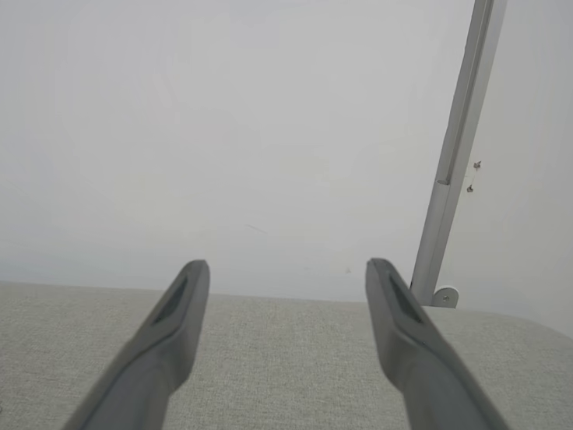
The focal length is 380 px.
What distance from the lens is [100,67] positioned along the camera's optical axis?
1.503ft

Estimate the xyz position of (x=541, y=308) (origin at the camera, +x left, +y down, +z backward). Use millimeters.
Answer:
(-442, 162, -673)

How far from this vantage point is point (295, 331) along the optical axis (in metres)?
0.372

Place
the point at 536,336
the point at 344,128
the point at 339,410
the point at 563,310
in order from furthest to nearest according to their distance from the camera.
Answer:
1. the point at 563,310
2. the point at 344,128
3. the point at 536,336
4. the point at 339,410

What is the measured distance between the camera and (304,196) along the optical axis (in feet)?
1.744

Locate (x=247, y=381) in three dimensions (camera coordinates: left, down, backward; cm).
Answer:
(3.1, 13.2, -30.7)

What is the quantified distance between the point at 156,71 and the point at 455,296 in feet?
1.892

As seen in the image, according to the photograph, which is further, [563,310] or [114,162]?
[563,310]

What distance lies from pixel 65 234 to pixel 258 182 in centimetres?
28.4

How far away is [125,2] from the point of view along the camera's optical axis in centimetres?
43.4

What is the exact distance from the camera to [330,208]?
0.540m

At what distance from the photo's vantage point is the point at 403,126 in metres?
0.502

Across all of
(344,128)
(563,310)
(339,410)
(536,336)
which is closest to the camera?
(339,410)

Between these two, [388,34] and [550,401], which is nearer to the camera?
[550,401]

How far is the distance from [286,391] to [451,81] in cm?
41.6

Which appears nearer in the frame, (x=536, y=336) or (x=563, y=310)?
(x=536, y=336)

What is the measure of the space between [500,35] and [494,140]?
0.143m

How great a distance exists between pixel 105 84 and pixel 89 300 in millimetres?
261

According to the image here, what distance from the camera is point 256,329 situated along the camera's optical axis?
1.211 feet

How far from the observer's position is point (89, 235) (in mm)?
538

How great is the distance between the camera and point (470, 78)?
1.687 feet

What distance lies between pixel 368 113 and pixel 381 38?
90mm

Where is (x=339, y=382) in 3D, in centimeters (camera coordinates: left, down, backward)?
(-4.2, 13.6, -31.5)
